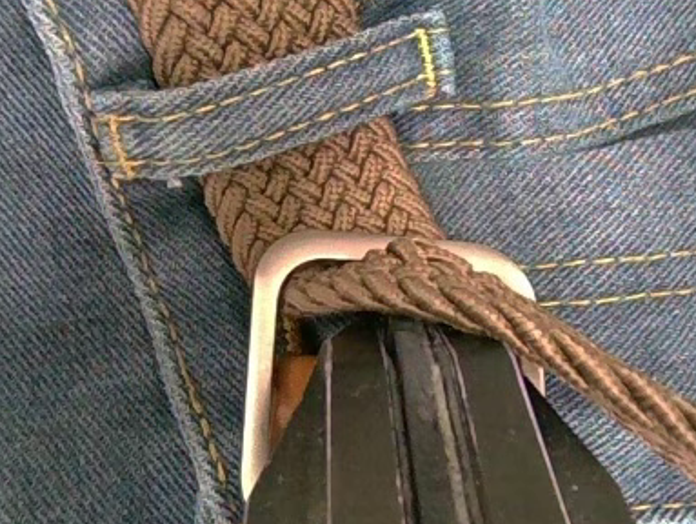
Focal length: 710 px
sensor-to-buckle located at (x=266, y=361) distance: 8.7 cm
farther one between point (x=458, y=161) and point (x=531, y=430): Point (x=458, y=161)
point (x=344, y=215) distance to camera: 9.7 cm
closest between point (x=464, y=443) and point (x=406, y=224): Point (x=464, y=443)
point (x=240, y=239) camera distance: 9.9 cm
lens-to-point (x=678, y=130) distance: 11.4 cm
